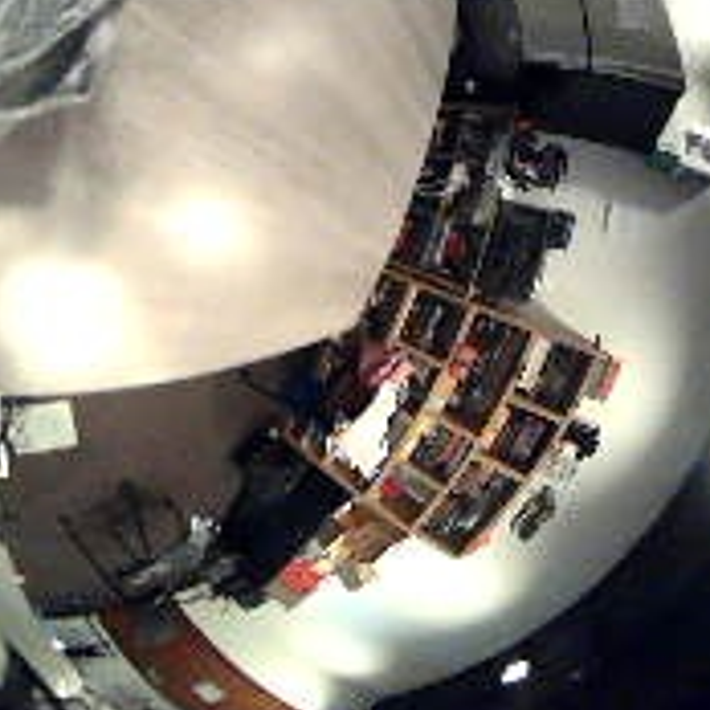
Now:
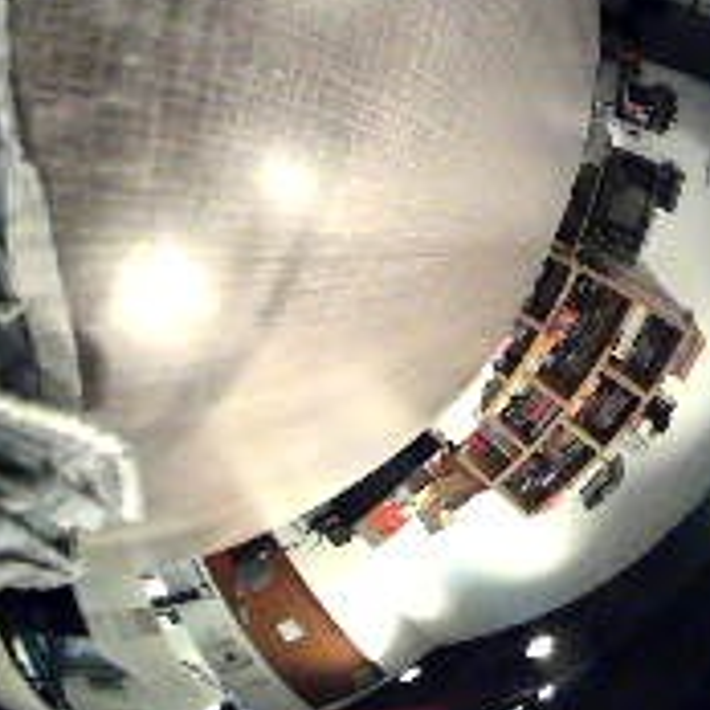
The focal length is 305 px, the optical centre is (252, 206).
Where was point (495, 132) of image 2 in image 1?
[306, 8]
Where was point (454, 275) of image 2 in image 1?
[290, 74]
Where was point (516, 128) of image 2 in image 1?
[324, 20]
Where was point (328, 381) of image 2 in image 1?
[213, 71]
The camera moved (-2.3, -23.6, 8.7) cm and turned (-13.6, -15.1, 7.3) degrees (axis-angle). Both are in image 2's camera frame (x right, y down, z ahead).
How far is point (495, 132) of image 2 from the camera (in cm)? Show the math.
Match in image 1: (306, 8)
Lens distortion: too large to triangulate
Depth by eye ≈ 11.5 cm
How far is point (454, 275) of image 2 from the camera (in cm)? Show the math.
Match in image 1: (290, 74)
Lens distortion: too large to triangulate
Depth by eye ≈ 14.2 cm
